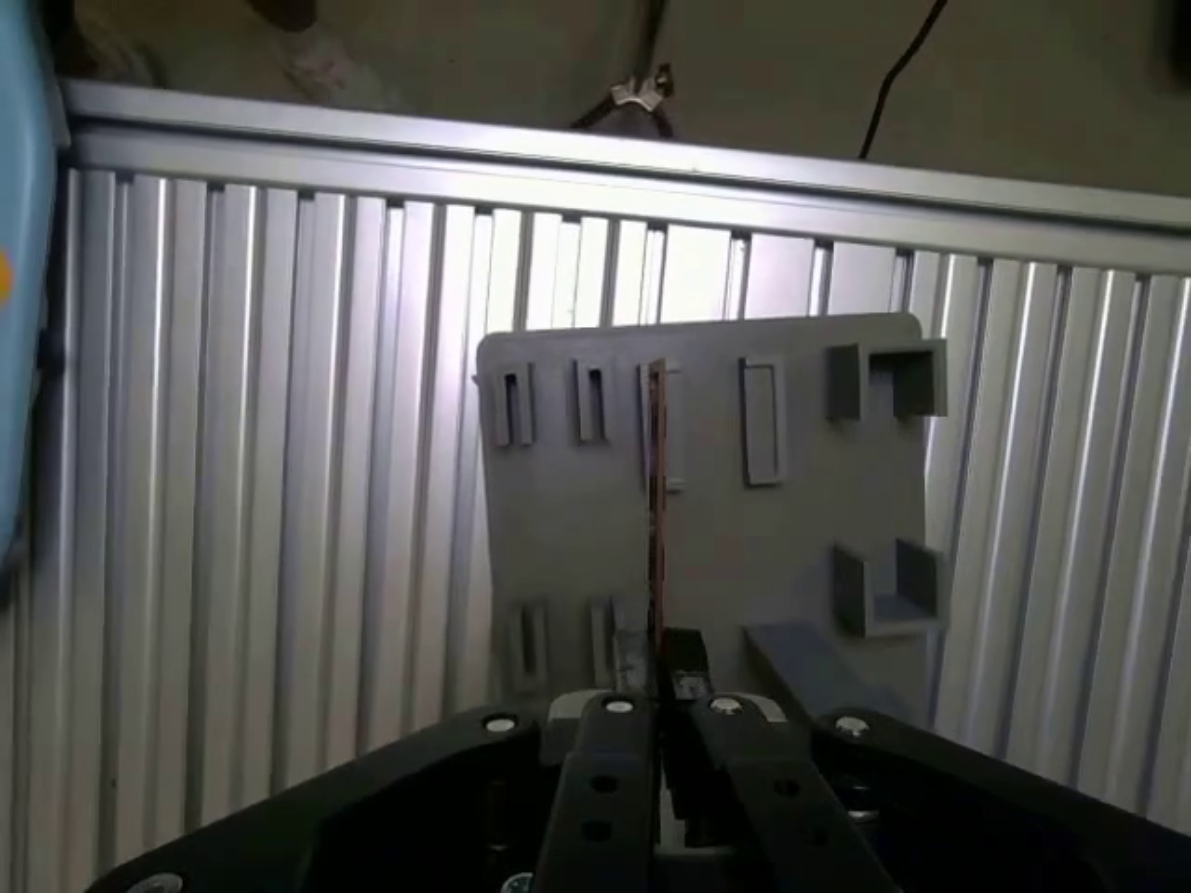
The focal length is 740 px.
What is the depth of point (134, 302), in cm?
32.8
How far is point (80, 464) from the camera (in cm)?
33.3
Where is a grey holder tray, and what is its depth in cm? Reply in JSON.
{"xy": [795, 417], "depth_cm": 34.0}
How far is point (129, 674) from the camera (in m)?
0.341
